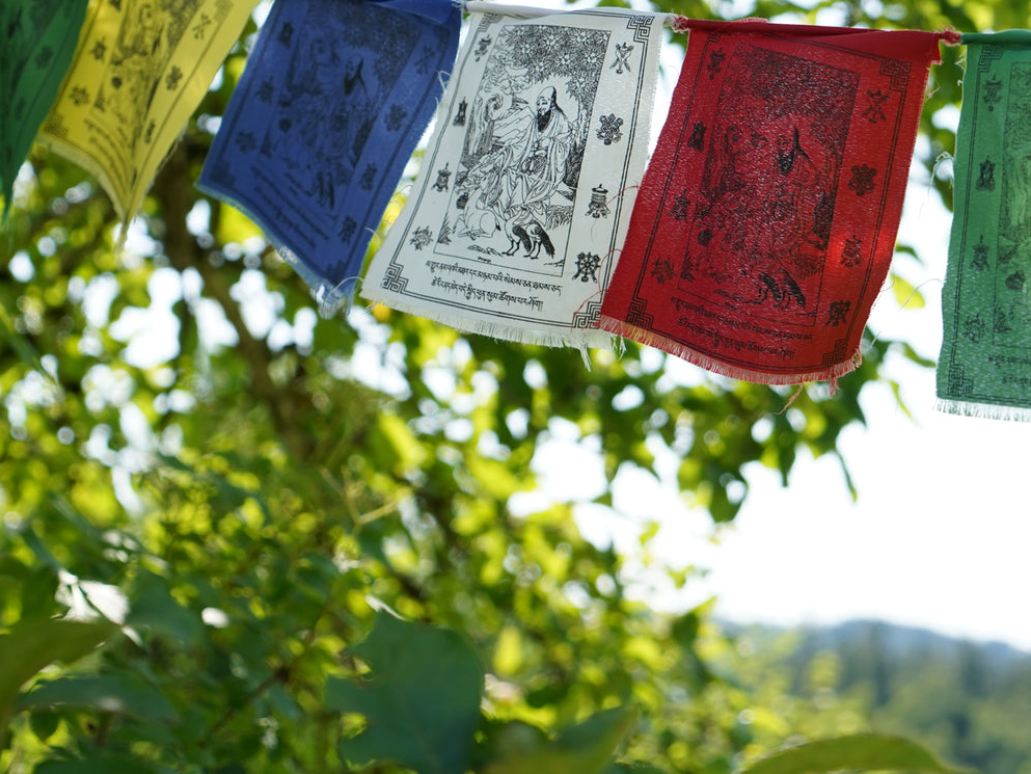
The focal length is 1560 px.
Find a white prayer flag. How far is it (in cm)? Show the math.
Pixel: (526, 180)
Edges: (460, 327), (604, 8)
Apparent span = √((604 - 460)² + (327 - 8)²) = 350 px
Real span ≈ 23.0 cm
Depth = focal length · real span / apparent span = 1560 · 23.0 / 350 = 102.5 cm
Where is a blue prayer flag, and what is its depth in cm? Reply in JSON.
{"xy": [329, 122], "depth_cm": 111.1}
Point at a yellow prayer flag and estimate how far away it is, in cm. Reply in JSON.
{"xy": [143, 69], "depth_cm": 116.3}
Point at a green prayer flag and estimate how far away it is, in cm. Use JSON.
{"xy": [10, 48], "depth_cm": 119.4}
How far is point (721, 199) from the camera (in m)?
0.990
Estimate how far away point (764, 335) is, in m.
0.964
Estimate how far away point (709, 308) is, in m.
0.974
